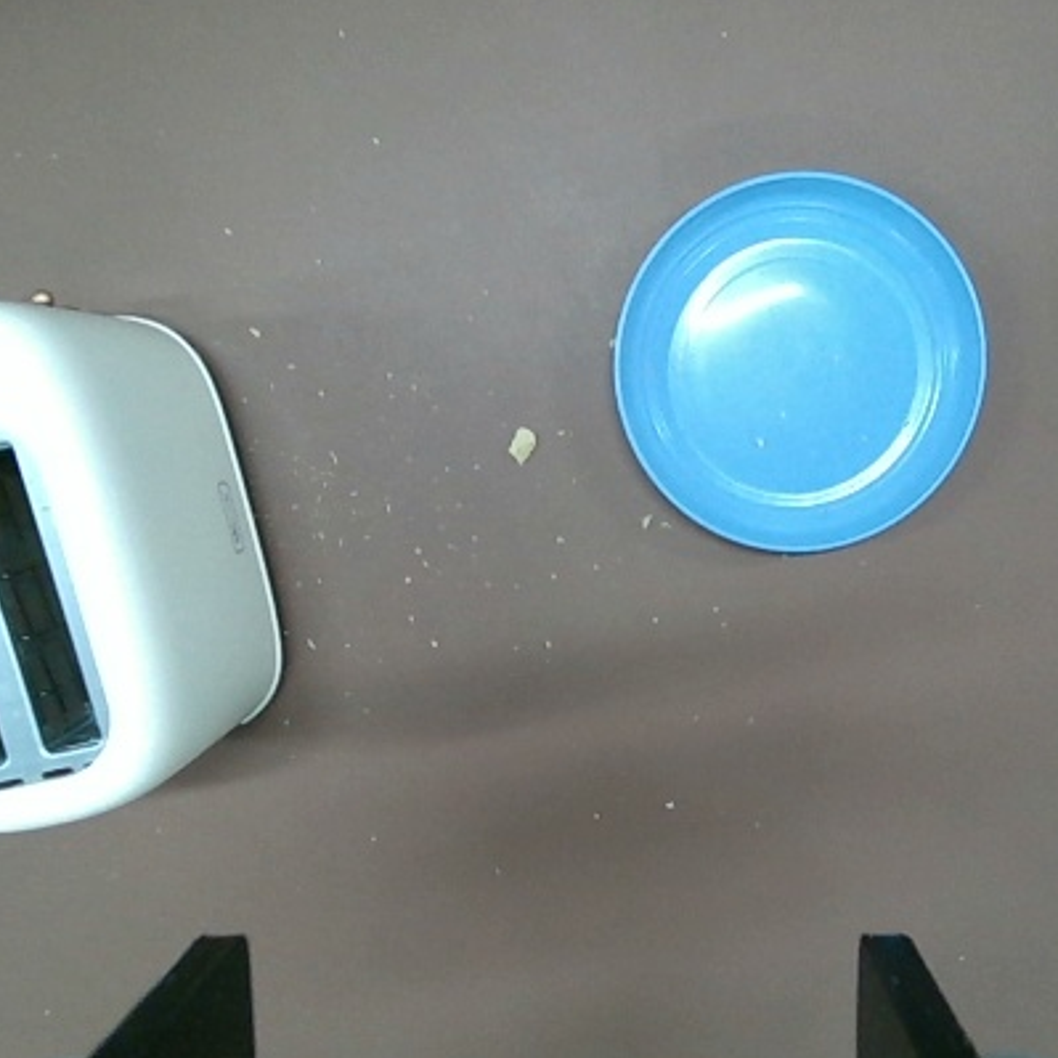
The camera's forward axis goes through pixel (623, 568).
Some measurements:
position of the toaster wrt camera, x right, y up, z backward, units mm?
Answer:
-255, 32, -430
